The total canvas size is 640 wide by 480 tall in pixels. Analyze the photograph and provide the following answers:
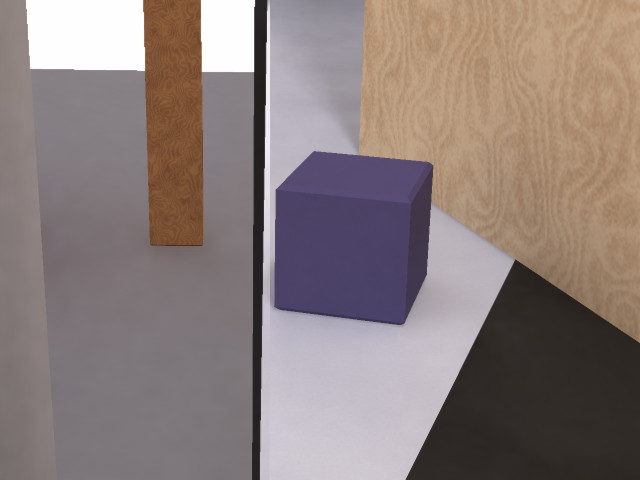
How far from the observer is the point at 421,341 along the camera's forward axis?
0.963 feet

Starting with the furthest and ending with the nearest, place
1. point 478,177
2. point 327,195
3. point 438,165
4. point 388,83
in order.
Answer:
point 388,83
point 438,165
point 478,177
point 327,195

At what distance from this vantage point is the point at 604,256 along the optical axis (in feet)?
1.001

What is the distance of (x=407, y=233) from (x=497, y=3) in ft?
0.300

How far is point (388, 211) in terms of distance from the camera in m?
0.291

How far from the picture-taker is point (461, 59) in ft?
1.206

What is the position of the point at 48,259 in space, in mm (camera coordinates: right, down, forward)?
(-655, 47, 2755)

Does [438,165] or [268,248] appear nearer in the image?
[268,248]

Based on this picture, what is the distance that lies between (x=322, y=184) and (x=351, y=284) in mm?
27

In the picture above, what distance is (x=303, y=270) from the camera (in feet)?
0.994

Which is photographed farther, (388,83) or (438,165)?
(388,83)

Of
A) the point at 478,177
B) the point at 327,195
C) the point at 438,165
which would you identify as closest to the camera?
the point at 327,195

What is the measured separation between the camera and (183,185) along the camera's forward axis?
2.805m

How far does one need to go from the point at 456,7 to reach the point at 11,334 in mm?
565

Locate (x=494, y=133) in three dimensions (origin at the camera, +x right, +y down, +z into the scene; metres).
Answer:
(0.054, -0.033, 0.353)

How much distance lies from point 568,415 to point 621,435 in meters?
0.013

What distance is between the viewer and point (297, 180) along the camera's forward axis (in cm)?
30.1

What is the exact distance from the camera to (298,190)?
296 millimetres

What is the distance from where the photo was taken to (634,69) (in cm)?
28.5

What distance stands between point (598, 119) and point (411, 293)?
6.7cm

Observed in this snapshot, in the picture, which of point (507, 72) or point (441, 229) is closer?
point (507, 72)

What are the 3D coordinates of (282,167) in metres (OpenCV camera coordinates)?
(-0.014, -0.028, 0.436)
